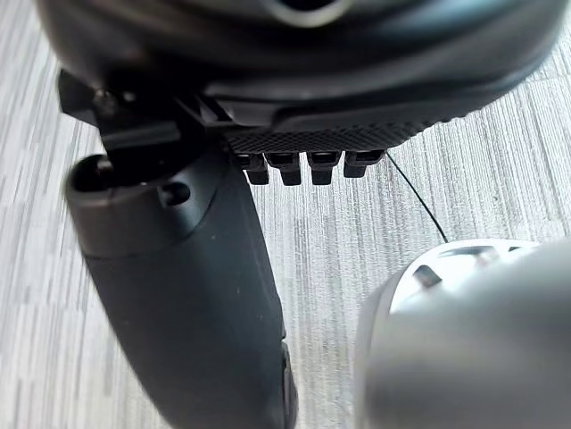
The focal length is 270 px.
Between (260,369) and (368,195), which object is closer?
(260,369)

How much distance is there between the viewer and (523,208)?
473 millimetres

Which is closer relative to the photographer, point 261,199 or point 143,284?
point 143,284

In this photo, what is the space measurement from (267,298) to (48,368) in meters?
1.09

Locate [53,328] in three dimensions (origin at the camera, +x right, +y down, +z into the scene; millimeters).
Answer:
(-717, 331, 805)

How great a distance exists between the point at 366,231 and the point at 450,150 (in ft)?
0.75

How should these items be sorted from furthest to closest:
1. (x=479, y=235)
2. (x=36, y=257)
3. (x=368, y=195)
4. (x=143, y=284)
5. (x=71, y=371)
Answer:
(x=36, y=257) → (x=71, y=371) → (x=368, y=195) → (x=479, y=235) → (x=143, y=284)

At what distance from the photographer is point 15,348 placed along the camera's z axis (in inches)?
33.47

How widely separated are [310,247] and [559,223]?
17.16 inches

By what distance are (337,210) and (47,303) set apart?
944 millimetres

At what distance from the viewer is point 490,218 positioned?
1.596 feet

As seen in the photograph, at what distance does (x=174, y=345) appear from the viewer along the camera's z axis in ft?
0.20

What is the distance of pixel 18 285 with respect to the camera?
91.1cm

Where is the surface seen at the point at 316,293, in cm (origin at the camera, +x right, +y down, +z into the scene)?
(5.1, 15.5, 55.8)

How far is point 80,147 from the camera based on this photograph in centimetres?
95.2

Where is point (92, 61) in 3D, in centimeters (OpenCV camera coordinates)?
(-3.3, -2.6, 4.4)

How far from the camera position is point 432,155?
0.54 metres

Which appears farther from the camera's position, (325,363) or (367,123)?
(325,363)

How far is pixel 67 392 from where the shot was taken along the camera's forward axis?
2.413 feet

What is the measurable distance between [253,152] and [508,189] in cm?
57.1

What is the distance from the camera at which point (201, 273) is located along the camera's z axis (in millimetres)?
55

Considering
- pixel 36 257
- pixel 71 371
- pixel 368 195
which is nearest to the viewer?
pixel 368 195

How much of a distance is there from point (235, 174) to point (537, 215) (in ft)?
1.93
